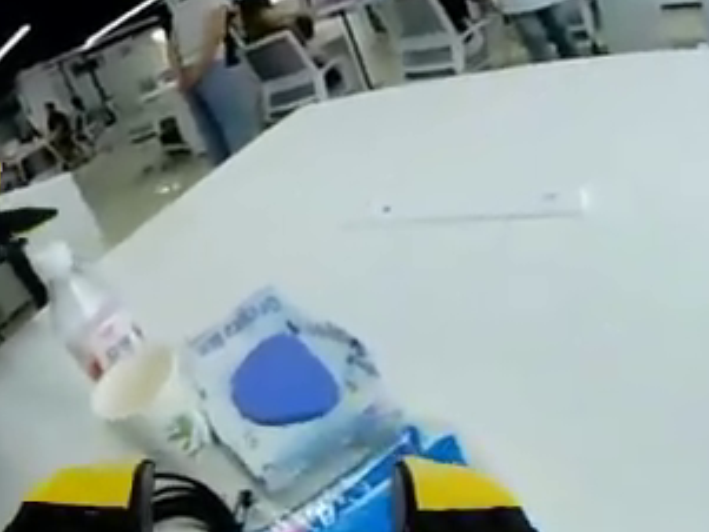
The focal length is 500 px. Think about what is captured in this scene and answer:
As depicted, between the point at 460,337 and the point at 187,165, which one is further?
the point at 187,165

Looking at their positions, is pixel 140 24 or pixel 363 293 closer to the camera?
pixel 363 293

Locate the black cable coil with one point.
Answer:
[189,511]

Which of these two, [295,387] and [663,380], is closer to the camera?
[663,380]

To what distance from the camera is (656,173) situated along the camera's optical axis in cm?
46.6

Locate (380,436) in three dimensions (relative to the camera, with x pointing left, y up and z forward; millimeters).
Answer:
(-19, -110, 308)

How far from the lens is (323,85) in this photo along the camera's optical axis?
9.438ft

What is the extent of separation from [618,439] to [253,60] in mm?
3078

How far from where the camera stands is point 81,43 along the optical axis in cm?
468.8

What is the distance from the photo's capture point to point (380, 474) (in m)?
0.282

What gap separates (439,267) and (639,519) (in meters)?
0.298

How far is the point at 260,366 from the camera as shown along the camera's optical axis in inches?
15.95

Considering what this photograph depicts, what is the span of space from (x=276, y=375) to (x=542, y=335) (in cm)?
20.9

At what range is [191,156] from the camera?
4.428 m

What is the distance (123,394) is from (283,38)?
2792mm

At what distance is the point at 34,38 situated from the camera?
170.67 inches

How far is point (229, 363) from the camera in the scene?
420 mm

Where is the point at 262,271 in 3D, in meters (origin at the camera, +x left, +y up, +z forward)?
(0.105, -0.007, 0.564)
